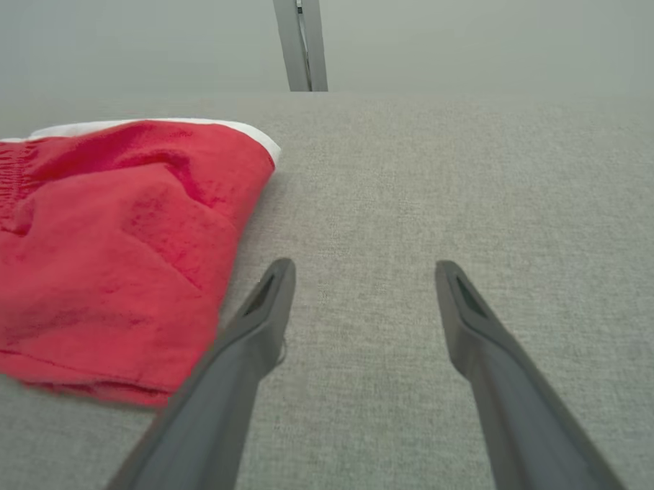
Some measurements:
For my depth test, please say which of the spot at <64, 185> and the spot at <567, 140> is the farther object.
Ranking the spot at <64, 185> and the spot at <567, 140> by depth, the farther comes out as the spot at <567, 140>.
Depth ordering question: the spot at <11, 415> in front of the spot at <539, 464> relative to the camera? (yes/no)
no
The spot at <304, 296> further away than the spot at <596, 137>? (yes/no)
no
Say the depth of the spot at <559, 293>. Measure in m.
In this image, the depth of the spot at <559, 293> is roughly 0.164 m.
